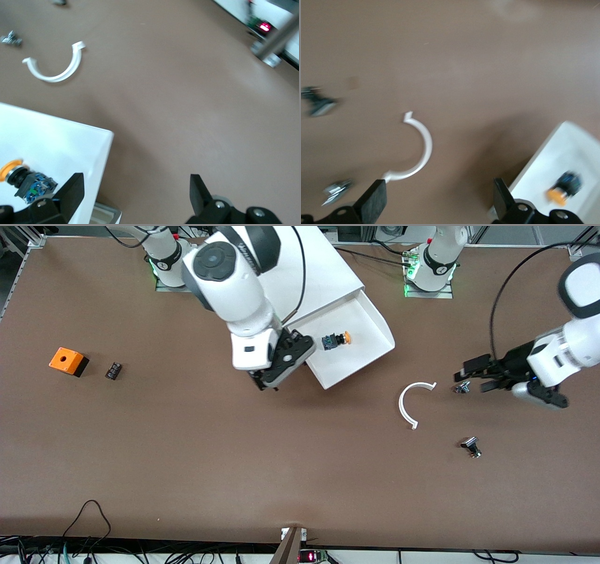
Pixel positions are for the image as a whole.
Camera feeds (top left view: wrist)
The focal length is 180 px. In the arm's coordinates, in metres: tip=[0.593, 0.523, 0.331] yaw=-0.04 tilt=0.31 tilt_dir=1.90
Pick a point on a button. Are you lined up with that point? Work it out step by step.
Button: pixel (20, 179)
Where the gripper would land: (160, 155)
Offset right in the image ≈ -0.201 m
Offset up in the image ≈ -0.021 m
Image right, in the arm's axes = (cos(yaw), sin(yaw)) = (cos(-0.04), sin(-0.04)) = (0.999, -0.040)
Image up, in the arm's axes = (-sin(yaw), cos(yaw)) = (0.040, 0.999)
Move = offset right × image right + offset up × image up = -0.201 × (0.999, -0.040) + (-0.021) × (0.040, 0.999) = (-0.202, -0.013) m
New position = tip + move = (0.593, 0.523) + (-0.202, -0.013) = (0.391, 0.510) m
Distance to move = √((-0.202)² + (-0.013)²) = 0.202 m
Lined up (within 0.02 m)? 0.202 ≥ 0.02, so no
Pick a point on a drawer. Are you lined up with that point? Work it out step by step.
Drawer: pixel (56, 140)
Where the gripper would land: (160, 155)
Offset right in the image ≈ -0.168 m
Offset up in the image ≈ 0.039 m
Image right, in the arm's axes = (cos(yaw), sin(yaw)) = (cos(-0.04), sin(-0.04)) = (0.999, -0.040)
Image up, in the arm's axes = (-sin(yaw), cos(yaw)) = (0.040, 0.999)
Move = offset right × image right + offset up × image up = -0.168 × (0.999, -0.040) + 0.039 × (0.040, 0.999) = (-0.166, 0.046) m
New position = tip + move = (0.593, 0.523) + (-0.166, 0.046) = (0.427, 0.569) m
Distance to move = √((-0.166)² + 0.046²) = 0.172 m
Lined up (within 0.02 m)? 0.172 ≥ 0.02, so no
